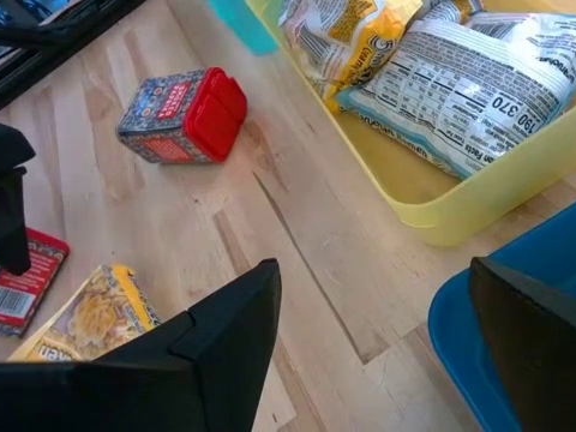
Which of the yellow tray and the small red spice box at (x=179, y=125) is at the greater distance from the camera? The small red spice box.
will need to grip the small red spice box at (x=179, y=125), how wide is it
Round it. Spell it out. Ten centimetres.
